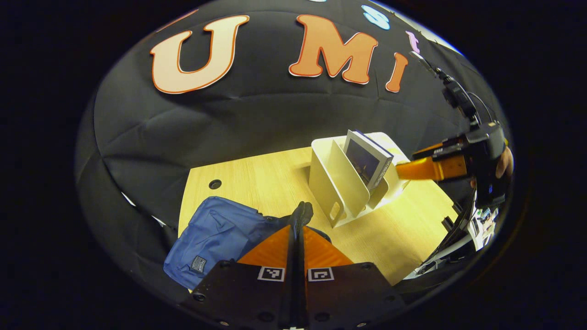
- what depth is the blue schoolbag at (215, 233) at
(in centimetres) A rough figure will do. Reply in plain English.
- Relative to the camera, the blue schoolbag at (215, 233) sits at a depth of 26 cm.
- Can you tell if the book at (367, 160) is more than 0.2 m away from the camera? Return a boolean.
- true
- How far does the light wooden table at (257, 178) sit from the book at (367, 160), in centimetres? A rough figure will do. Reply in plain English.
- Measured point to point, the book at (367, 160) and the light wooden table at (257, 178) are 39 cm apart.
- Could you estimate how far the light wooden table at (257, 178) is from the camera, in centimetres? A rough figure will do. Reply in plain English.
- The depth of the light wooden table at (257, 178) is 54 cm.
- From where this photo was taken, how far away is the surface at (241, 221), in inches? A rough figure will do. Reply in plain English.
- The estimated depth of the surface at (241, 221) from the camera is 11 in.
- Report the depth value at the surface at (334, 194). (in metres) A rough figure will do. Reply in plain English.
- Relative to the camera, the surface at (334, 194) sits at a depth of 0.36 m.
